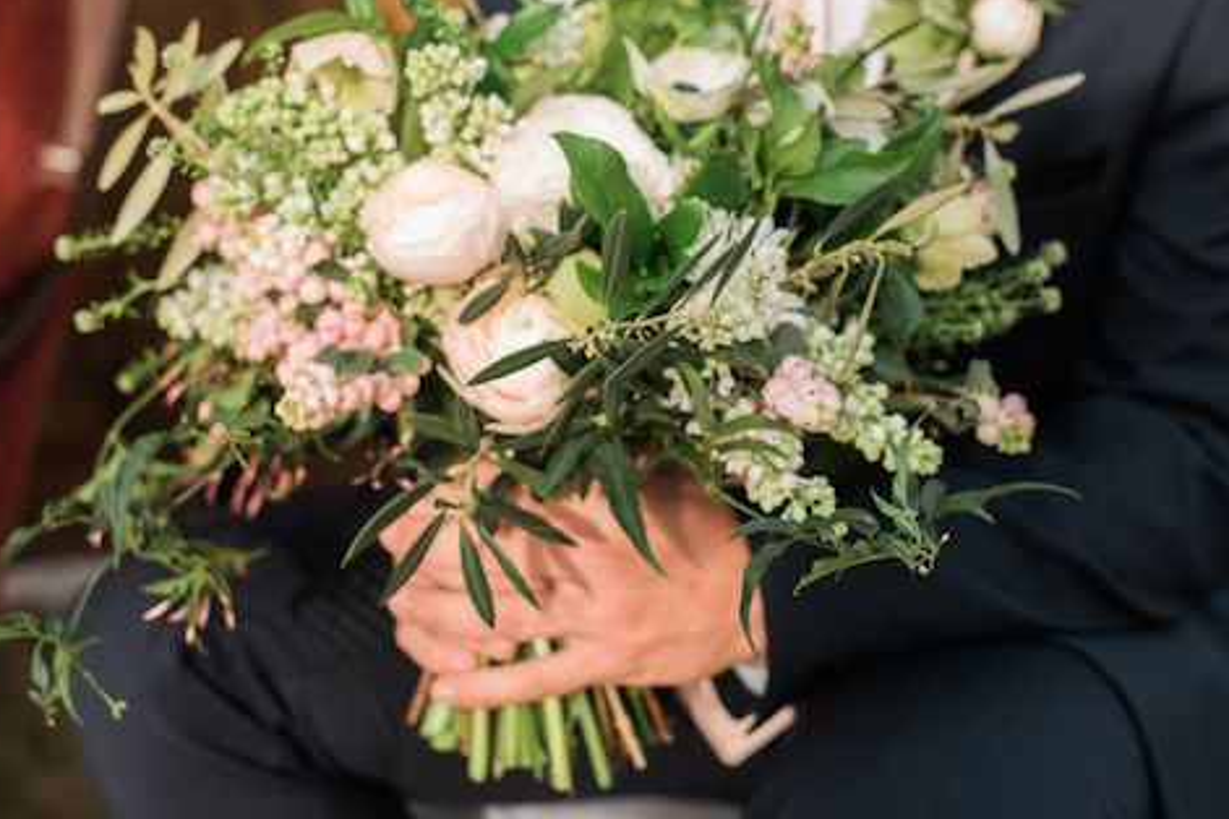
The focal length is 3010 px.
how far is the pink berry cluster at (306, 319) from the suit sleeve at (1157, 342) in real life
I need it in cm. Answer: ~39.6 cm
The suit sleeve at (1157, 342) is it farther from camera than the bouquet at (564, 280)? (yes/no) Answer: yes
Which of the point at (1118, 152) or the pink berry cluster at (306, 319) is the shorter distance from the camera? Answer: It looks like the pink berry cluster at (306, 319) is nearer.
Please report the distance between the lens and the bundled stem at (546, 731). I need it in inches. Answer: Maybe 49.5 in.
